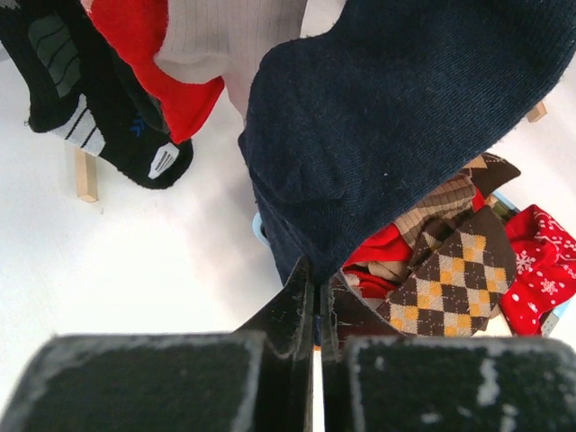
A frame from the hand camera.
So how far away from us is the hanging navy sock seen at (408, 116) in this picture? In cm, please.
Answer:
roughly 9.6 cm
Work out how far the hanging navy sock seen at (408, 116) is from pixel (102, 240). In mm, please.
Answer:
roughly 449 mm
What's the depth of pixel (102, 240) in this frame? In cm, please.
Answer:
roughly 46.9 cm
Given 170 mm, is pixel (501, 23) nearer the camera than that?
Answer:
yep
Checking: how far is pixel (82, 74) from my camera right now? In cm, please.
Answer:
roughly 32.5 cm
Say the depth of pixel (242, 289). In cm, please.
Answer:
roughly 45.3 cm
